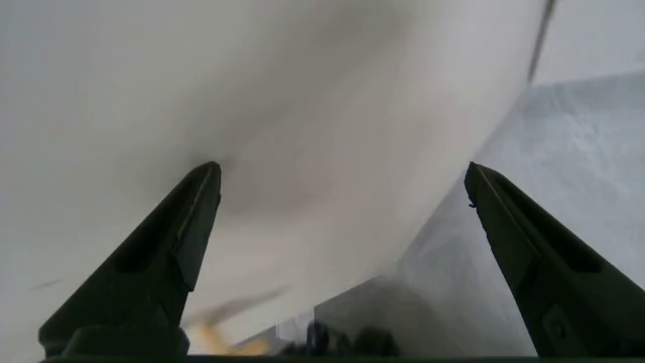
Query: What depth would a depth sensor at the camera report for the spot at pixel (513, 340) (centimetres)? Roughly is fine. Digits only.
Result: 59
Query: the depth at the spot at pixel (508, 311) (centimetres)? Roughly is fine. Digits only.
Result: 59
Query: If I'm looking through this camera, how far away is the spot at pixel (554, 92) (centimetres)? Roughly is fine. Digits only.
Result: 48
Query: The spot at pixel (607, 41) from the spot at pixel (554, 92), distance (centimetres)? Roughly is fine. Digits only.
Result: 17
